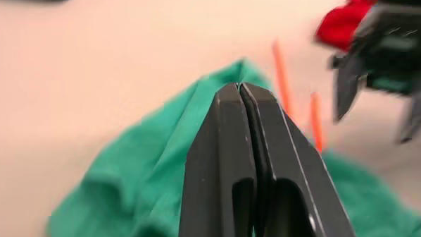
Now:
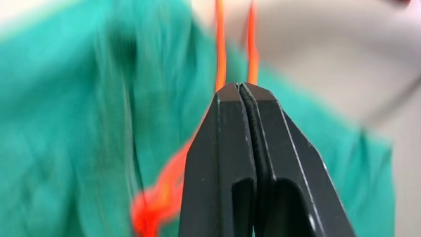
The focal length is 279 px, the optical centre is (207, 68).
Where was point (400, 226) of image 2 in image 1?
out of view
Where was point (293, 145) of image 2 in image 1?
on the gripper
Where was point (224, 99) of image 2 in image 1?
on the gripper
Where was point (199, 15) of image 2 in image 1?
hidden
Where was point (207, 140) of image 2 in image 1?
on the gripper
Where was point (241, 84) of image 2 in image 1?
on the gripper
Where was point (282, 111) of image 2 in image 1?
on the gripper
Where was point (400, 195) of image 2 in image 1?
out of view
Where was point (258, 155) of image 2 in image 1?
on the gripper
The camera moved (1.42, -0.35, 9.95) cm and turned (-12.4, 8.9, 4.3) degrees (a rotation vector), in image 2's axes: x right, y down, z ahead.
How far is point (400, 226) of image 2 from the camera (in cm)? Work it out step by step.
Same point in image 1: out of view, so can't triangulate
Estimated depth ≈ 17.3 cm
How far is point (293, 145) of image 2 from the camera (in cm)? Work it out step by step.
Same point in image 1: it moves with the camera, so can't triangulate
Estimated depth ≈ 6.4 cm
